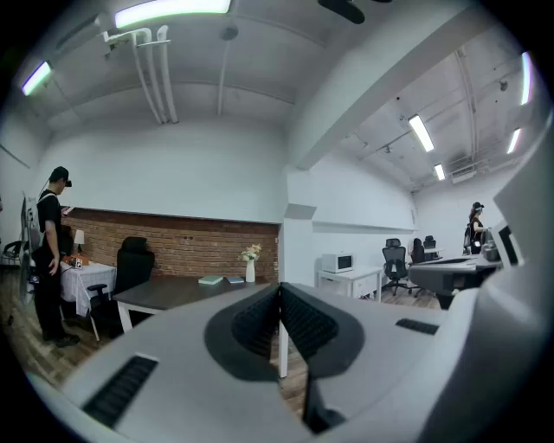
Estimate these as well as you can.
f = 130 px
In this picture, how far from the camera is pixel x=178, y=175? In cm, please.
123.0 cm.
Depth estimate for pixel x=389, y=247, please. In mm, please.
2254 mm.
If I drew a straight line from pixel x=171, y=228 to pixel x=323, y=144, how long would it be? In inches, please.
74.1 in.
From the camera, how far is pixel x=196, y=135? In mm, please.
1360 mm.
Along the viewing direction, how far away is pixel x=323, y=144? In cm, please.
118.9 cm.
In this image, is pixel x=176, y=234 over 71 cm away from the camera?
Yes.
